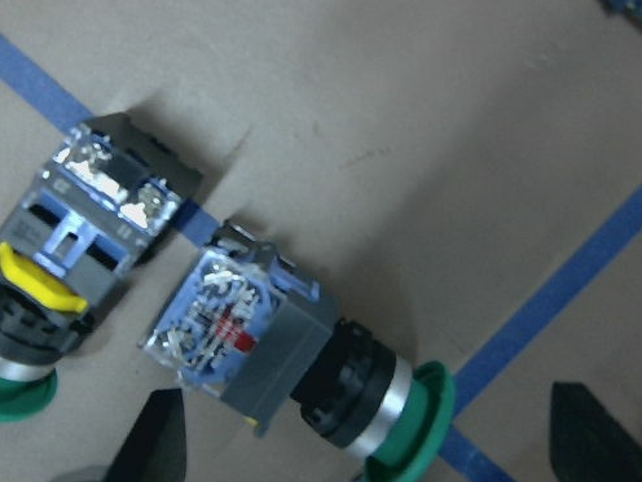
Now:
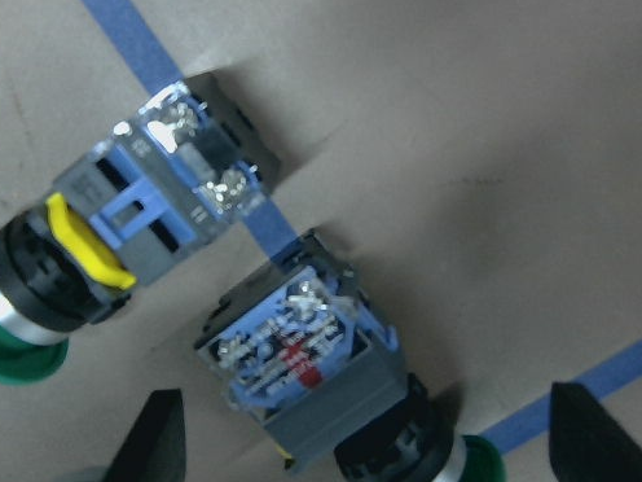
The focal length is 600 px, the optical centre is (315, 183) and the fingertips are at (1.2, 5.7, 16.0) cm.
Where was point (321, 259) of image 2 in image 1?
[233, 240]
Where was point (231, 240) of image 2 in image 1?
[178, 254]
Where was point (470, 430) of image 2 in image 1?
[428, 365]
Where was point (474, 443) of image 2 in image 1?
[428, 369]
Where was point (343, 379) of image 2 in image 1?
[272, 335]
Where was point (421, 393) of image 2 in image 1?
[361, 335]
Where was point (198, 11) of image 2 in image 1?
[101, 63]
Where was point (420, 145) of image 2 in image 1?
[322, 134]
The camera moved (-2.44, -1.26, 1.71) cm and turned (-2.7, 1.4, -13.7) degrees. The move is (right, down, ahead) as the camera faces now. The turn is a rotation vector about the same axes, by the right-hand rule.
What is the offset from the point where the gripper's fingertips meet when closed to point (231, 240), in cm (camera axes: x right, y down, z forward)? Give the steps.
Same point in image 1: (178, 254)
Lens distortion: small
Corrected for the turn = (178, 254) rotated by (2.7, -1.4, 13.7) degrees = (153, 190)
Disparity in x = 153 - 231 = -78 px
Pixels from centre = 153 - 315 = -162 px
Depth = (focal length * move right - pixels from centre * move ahead) / disparity = (600 * (-2.44) - (-162) * 1.71) / (-78) = (-1464 - (-277.02)) / (-78) = -1186.98 / (-78) = 15.2 cm
Right of the camera = (x - centre x) * depth / focal length = (231 - 315) * 15.2 / 600 = -2.1 cm
Down from the camera = (y - centre y) * depth / focal length = (240 - 183) * 15.2 / 600 = 1.4 cm
Offset = (right, down, depth) - fingertips = (-2.1, 1.4, 15.2) - (1.2, 5.7, 16.0) = (-3.3, -4.3, -0.8) cm
Between the fingers? no
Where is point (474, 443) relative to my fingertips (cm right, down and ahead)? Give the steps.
Same point in image 1: (428, 369)
Lens distortion: small
Corrected for the turn = (428, 369) rotated by (2.7, -1.4, 13.7) degrees = (369, 357)
Disparity in x = 369 - 474 = -105 px
Pixels from centre = 369 - 315 = 54 px
Depth = (focal length * move right - pixels from centre * move ahead) / disparity = (600 * (-2.44) - 54 * 1.71) / (-105) = (-1464 - 92.34) / (-105) = -1556.34 / (-105) = 14.8 cm
Right of the camera = (x - centre x) * depth / focal length = (474 - 315) * 14.8 / 600 = 3.9 cm
Down from the camera = (y - centre y) * depth / focal length = (443 - 183) * 14.8 / 600 = 6.4 cm
Offset = (right, down, depth) - fingertips = (3.9, 6.4, 14.8) - (1.2, 5.7, 16.0) = (2.7, 0.7, -1.2) cm
Between the fingers? maybe
